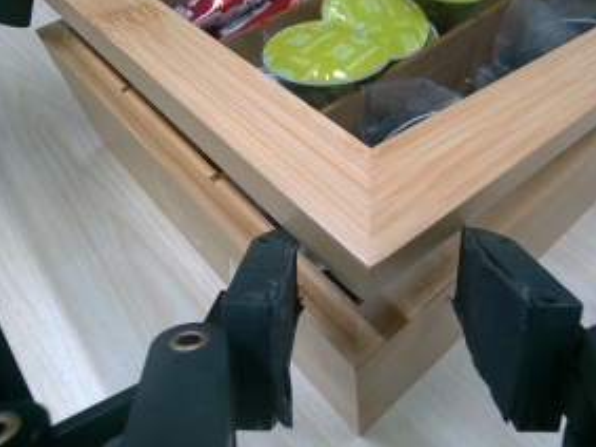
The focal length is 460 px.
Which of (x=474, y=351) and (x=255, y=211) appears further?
(x=255, y=211)

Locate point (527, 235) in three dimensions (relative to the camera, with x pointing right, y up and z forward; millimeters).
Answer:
(84, -4, 161)

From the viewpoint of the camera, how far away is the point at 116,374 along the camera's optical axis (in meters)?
0.20

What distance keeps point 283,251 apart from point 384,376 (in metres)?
0.07

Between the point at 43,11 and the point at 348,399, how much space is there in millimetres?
421

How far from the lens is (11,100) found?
0.33 metres

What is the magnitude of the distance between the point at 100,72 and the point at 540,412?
206mm

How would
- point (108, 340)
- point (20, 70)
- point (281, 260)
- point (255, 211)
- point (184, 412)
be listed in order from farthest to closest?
point (20, 70)
point (108, 340)
point (255, 211)
point (281, 260)
point (184, 412)

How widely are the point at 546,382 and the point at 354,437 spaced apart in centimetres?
11.9

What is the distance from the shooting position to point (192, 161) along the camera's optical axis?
0.16m

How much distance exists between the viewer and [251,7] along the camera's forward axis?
0.23m

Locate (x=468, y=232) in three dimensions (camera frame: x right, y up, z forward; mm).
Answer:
(36, -2, 93)

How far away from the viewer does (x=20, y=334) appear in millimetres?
218

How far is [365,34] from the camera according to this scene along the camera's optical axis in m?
0.19

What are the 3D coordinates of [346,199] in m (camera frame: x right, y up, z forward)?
(0.010, 0.005, 0.093)

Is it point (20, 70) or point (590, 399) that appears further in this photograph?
point (20, 70)

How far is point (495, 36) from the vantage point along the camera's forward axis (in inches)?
8.34

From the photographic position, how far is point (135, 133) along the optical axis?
0.18 m

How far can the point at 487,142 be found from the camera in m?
0.11

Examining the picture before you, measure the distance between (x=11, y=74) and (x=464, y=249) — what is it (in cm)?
37.2

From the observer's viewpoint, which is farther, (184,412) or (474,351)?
(474,351)

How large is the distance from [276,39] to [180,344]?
0.525ft

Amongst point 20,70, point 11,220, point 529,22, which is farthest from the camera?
point 20,70
